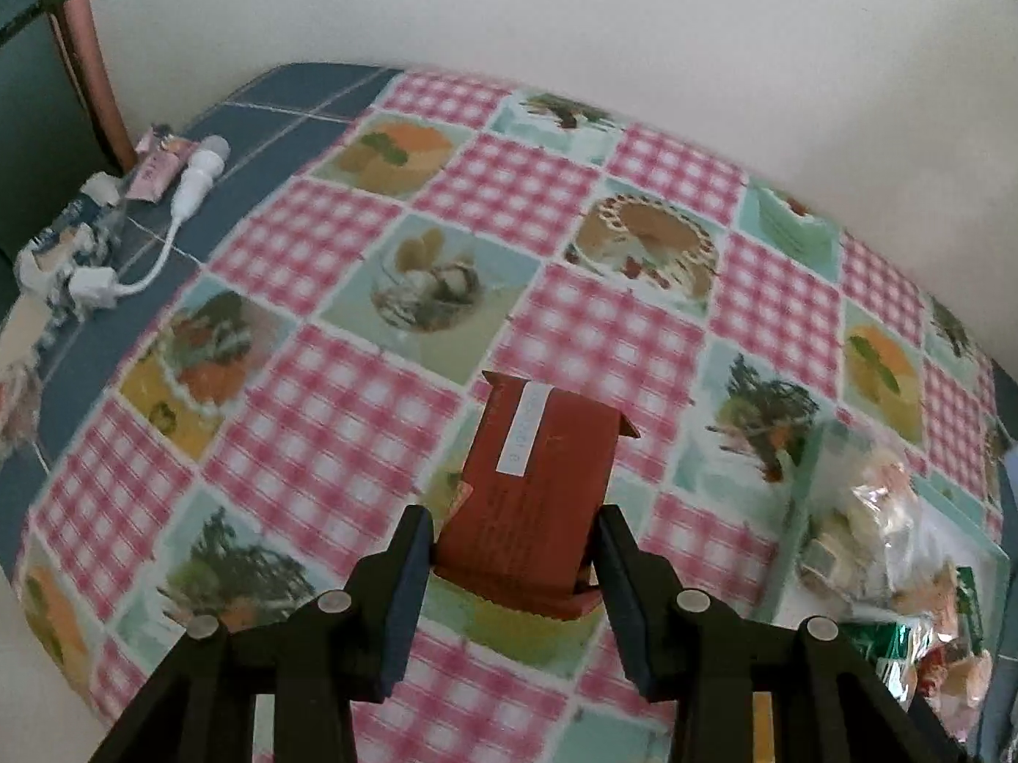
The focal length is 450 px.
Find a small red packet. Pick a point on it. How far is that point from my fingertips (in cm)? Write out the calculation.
Where the fingertips would meet: pixel (506, 518), depth ≈ 13.1 cm
Small red packet: pixel (511, 544), depth ≈ 10.9 cm
Ahead = object depth - fingertip depth = 10.9 - 13.1 = -2.2 cm
Right of the fingertips ≈ 0.1 cm
Down from the fingertips ≈ 0.1 cm
Straight-line distance = sqrt(ahead^2 + right^2 + down^2) = sqrt((-2.2)^2 + 0.1^2 + 0.1^2) = 2.2 cm
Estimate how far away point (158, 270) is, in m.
0.293
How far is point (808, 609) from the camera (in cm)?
20.9
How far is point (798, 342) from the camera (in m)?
0.301
